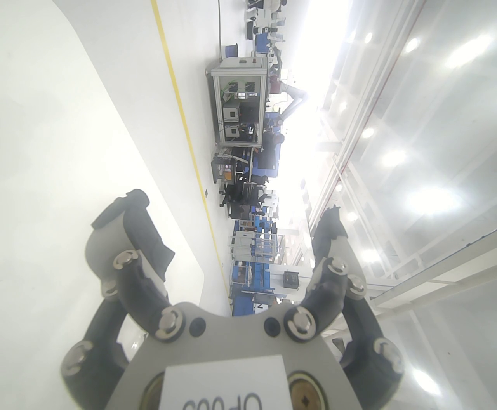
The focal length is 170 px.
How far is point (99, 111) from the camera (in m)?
0.274
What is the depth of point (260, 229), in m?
6.762
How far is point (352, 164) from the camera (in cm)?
681.6
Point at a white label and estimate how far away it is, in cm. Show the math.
Position in the image: (254, 383)
Edge pixels: (164, 382), (287, 382)
Apparent size = 287 − 164 = 123 px
Physical size ≈ 3.4 cm
Depth = focal length × physical size / apparent size = 170 × 3.4 / 123 = 4.7 cm
